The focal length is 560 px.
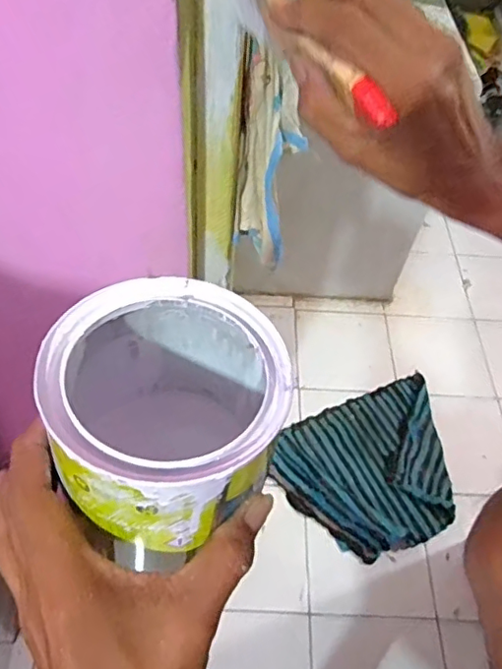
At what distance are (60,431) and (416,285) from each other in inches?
69.58

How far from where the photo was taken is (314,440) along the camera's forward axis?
1.530 metres

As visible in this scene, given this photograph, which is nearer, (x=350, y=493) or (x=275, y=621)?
(x=275, y=621)

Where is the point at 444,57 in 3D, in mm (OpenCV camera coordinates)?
(92, -131, 261)

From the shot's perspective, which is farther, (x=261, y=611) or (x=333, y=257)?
(x=333, y=257)

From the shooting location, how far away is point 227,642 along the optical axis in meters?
1.271

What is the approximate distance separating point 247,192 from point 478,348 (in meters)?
1.458

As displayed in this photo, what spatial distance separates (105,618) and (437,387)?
5.204 feet

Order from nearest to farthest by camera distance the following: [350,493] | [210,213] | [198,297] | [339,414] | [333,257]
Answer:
[198,297] < [210,213] < [350,493] < [339,414] < [333,257]

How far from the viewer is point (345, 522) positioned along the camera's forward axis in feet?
4.637

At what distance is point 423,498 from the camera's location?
1.462m

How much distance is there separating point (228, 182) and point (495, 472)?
1.352 meters

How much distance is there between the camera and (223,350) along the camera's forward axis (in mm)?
301

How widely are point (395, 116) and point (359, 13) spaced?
0.052 metres

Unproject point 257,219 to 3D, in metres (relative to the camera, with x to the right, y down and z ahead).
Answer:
(0.006, -0.112, 0.541)

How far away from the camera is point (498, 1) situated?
1.980m

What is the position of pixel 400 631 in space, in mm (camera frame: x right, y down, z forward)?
(336, 668, 1298)

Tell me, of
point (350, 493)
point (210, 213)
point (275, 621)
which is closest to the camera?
point (210, 213)

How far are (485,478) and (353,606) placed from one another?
19.94 inches

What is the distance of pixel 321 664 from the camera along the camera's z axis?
1266 mm

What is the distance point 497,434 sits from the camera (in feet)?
5.276

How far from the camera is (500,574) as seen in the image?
376 mm

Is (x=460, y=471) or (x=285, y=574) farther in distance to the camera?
(x=460, y=471)
